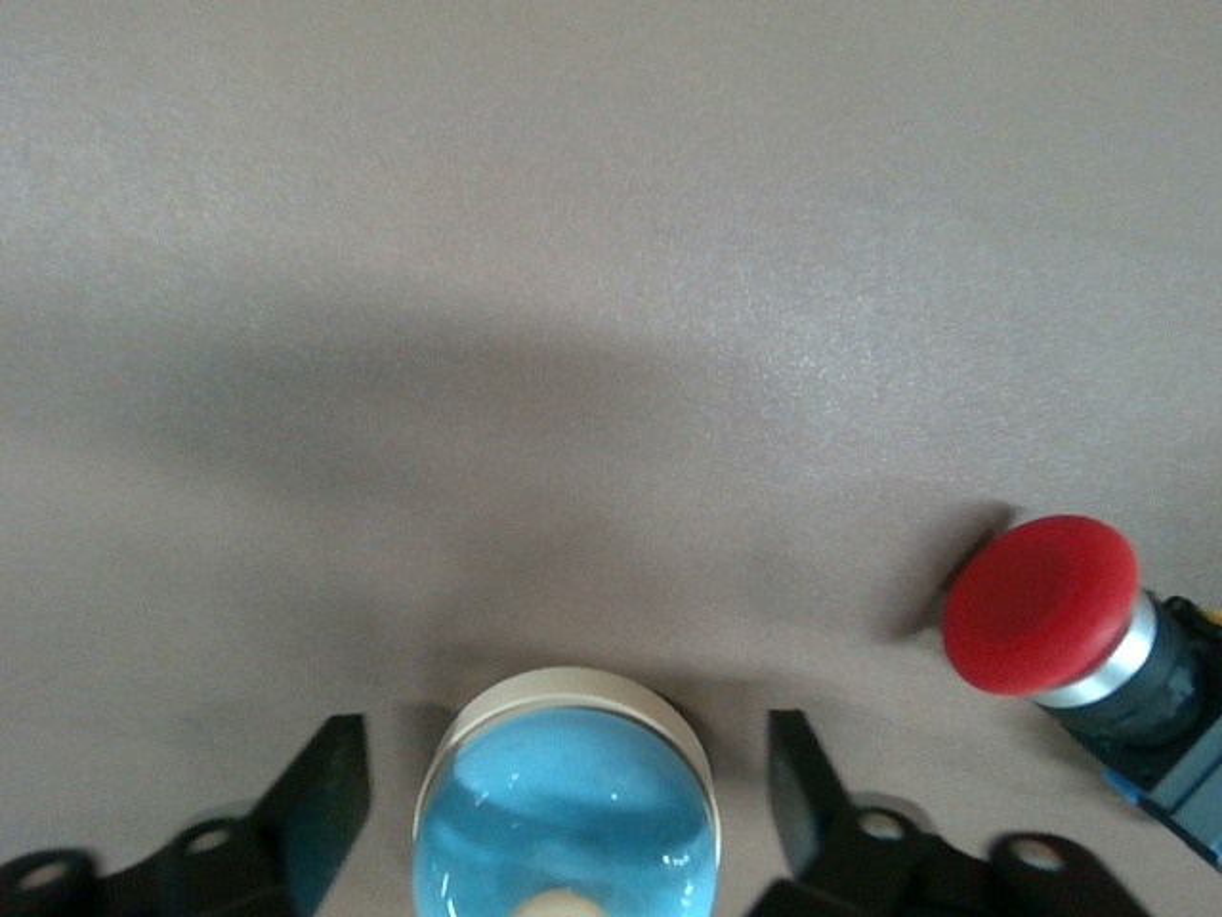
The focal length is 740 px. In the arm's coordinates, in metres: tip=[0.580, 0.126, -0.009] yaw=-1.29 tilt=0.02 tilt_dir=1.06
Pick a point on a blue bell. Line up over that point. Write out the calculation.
Blue bell: pixel (568, 797)
Spot straight below the gripper: (566, 730)
Gap right in the picture: about 0.004 m
Gap up in the picture: about 0.005 m (measured parallel to the ground, though from here the point appears below the landing spot)
Picture right, in the arm's axes = (cos(yaw), sin(yaw)) = (cos(-1.29), sin(-1.29)) = (0.277, -0.961)
Picture up, in the arm's axes = (-sin(yaw), cos(yaw)) = (0.961, 0.277)
Move = gap right * picture right + gap up * picture up = 0.004 * (0.277, -0.961) + 0.005 * (0.961, 0.277) = (0.006, -0.002) m
Target = tip + move = (0.580, 0.126) + (0.006, -0.002) = (0.586, 0.124) m
Distance to move = sqrt(0.006^2 + (-0.002)^2) = 0.006 m
Already lined up (within 0.02 m)? 0.006 < 0.02, so yes
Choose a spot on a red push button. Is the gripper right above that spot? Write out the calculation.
Red push button: pixel (1072, 621)
Spot straight below the gripper: (566, 730)
Gap right in the picture: about 0.091 m
Gap up in the picture: about 0.034 m
Picture right, in the arm's axes = (cos(yaw), sin(yaw)) = (cos(-1.29), sin(-1.29)) = (0.277, -0.961)
Picture up, in the arm's axes = (-sin(yaw), cos(yaw)) = (0.961, 0.277)
Move = gap right * picture right + gap up * picture up = 0.091 * (0.277, -0.961) + 0.034 * (0.961, 0.277) = (0.058, -0.078) m
Target = tip + move = (0.580, 0.126) + (0.058, -0.078) = (0.638, 0.048) m
Distance to move = sqrt(0.058^2 + (-0.078)^2) = 0.097 m
Lined up (within 0.02 m)? 0.097 >= 0.02, so no
